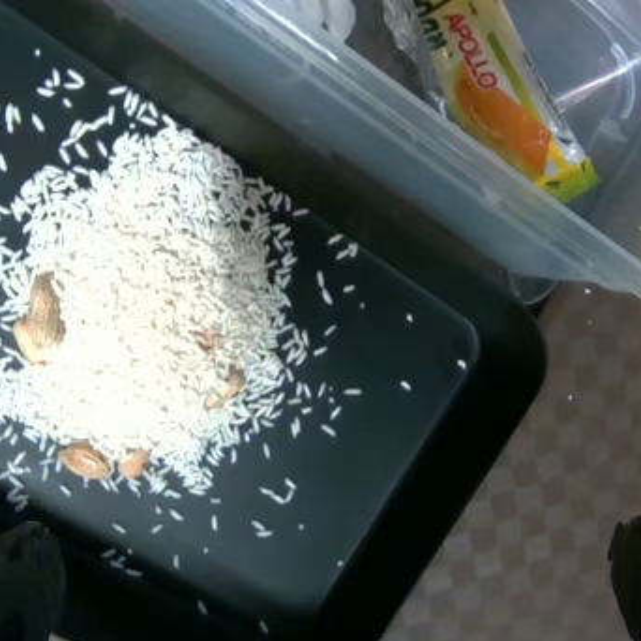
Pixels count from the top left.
The black tray at column 385, row 503 is positioned to the gripper's right.
The approach depth from the fingertips to the black tray at column 385, row 503 is about 5.4 in.
